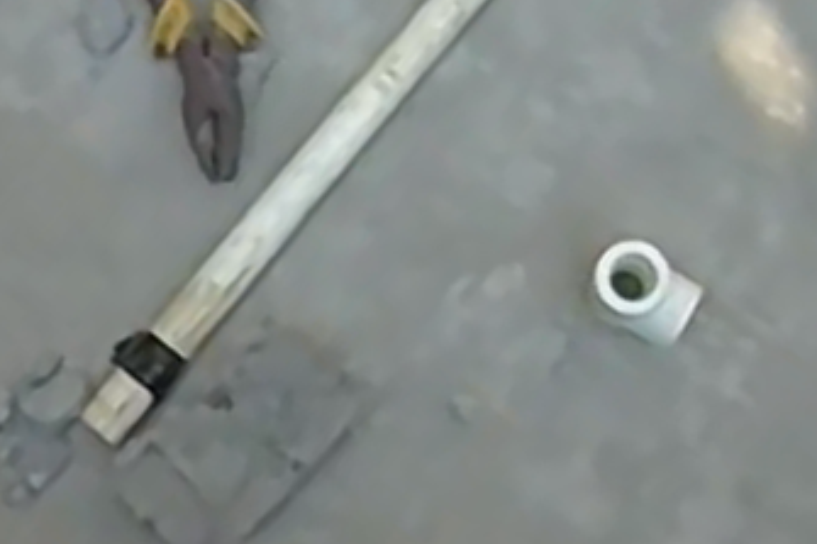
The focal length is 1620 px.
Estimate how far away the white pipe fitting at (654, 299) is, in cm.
65.8
